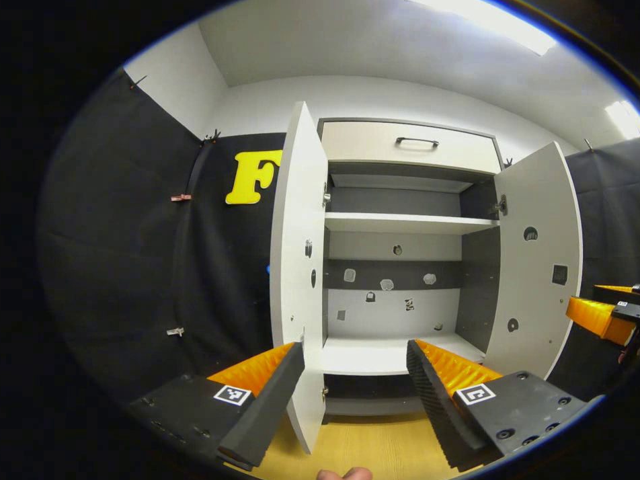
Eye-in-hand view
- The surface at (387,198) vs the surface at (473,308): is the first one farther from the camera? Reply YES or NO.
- YES
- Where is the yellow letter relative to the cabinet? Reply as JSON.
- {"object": "yellow letter F", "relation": "next to", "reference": "cabinet"}
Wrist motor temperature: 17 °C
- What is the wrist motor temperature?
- The wrist motor temperature is 17 °C.
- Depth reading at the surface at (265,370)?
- Roughly 10.0 cm
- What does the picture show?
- A robot gripper faces a white and grey cabinet with its doors open and empty shelves, in a space lined with black cloth.
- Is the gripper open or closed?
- The gripper is open.
